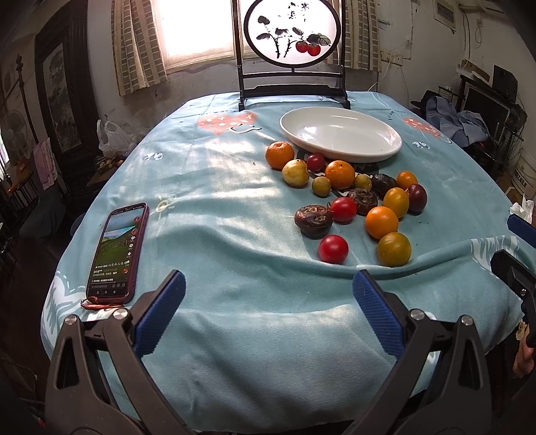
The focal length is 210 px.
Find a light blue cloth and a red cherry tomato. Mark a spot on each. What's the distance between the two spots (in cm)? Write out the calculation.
Light blue cloth: pixel (268, 343), depth: about 12.9 cm
Red cherry tomato: pixel (334, 247), depth: about 18.8 cm
Difference across the image: about 8.9 cm
Depth difference = 18.8 - 12.9 = 5.9 cm
Total distance = sqrt(difference across the image^2 + depth difference^2) = sqrt(8.9^2 + 5.9^2) = 10.7 cm
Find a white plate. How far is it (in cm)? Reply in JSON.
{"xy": [347, 135], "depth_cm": 40.4}
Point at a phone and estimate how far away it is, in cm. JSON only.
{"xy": [114, 268], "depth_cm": 19.1}
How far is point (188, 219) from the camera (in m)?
0.25
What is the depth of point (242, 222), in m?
0.25
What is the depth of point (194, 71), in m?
1.00
